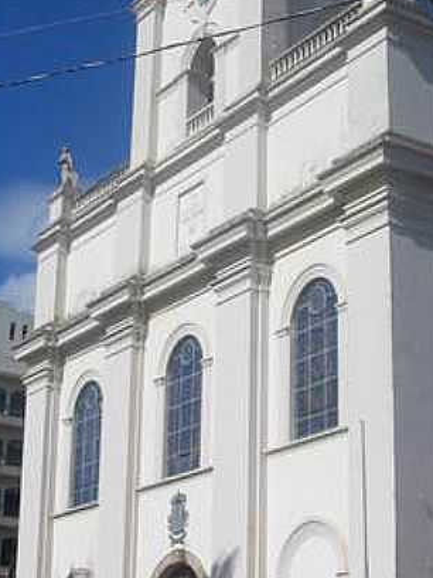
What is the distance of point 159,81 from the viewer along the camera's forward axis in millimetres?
36169

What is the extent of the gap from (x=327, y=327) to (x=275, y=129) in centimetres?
564

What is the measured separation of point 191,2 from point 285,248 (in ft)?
33.7

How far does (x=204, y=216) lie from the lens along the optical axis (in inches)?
1252

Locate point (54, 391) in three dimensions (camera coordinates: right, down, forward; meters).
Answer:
(-4.64, 2.94, 36.76)

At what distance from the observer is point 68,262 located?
125 ft

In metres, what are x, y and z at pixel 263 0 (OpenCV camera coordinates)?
(1.16, -7.03, 31.74)

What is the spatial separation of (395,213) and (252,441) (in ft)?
19.2

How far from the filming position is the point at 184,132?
34.3m

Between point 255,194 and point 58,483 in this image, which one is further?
point 58,483

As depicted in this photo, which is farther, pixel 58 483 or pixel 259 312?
pixel 58 483

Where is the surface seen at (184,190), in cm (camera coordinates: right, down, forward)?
(-81, -250, 3286)

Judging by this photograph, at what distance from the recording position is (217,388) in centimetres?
2864

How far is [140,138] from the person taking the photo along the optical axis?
3570 cm

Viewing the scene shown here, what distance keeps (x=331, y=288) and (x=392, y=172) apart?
9.72 ft

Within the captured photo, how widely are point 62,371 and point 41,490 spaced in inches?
136

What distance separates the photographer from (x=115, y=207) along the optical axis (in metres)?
35.7

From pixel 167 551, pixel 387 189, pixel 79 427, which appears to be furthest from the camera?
pixel 79 427

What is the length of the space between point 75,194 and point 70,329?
4.86 meters

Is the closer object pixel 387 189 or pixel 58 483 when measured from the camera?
pixel 387 189

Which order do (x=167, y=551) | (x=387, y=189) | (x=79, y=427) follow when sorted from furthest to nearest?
(x=79, y=427)
(x=167, y=551)
(x=387, y=189)

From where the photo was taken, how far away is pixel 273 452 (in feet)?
88.7

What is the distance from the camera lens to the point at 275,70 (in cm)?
3064
